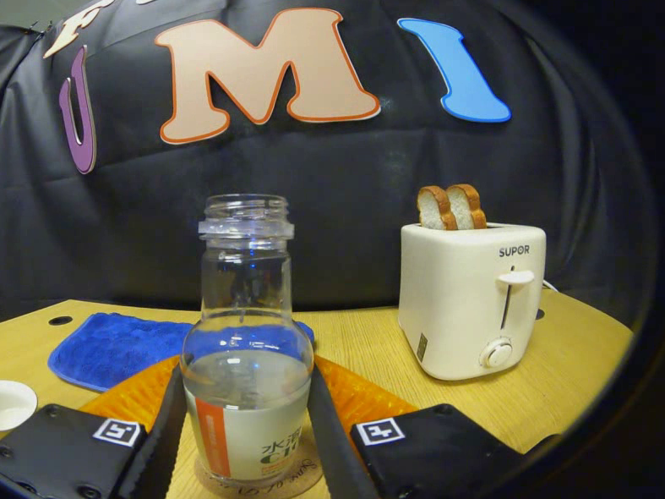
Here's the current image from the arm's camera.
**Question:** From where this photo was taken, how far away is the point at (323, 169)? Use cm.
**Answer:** Approximately 38.3 cm

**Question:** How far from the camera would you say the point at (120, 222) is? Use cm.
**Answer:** Approximately 35.8 cm

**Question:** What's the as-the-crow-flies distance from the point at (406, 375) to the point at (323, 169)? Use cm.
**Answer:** Approximately 34.3 cm

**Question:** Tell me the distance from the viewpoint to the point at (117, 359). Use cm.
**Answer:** Approximately 19.3 cm

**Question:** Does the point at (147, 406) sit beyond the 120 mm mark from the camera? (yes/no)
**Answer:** No

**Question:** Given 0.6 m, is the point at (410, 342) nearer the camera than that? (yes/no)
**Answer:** Yes

